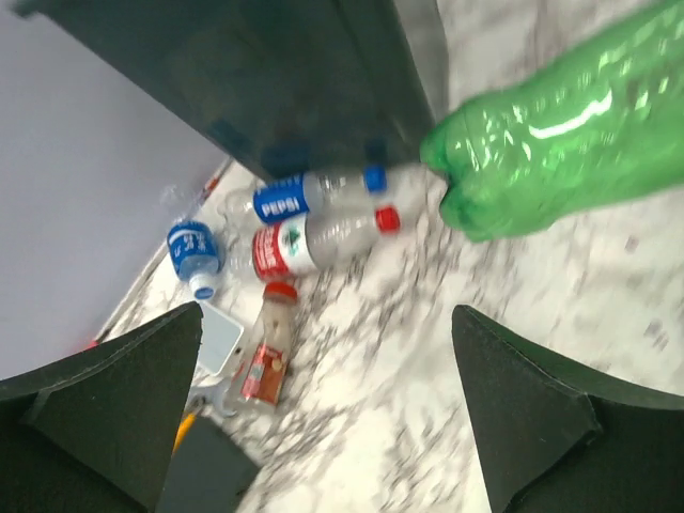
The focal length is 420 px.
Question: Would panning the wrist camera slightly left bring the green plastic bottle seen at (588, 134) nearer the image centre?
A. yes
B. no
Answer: B.

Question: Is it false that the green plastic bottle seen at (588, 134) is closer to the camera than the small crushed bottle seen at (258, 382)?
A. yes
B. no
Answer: B.

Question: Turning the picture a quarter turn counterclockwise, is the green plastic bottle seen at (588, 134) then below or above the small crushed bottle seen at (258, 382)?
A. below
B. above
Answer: B.

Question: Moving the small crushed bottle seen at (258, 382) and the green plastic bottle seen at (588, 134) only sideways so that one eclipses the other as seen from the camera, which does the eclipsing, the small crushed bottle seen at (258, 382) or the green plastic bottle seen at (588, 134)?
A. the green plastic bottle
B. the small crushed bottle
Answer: A.

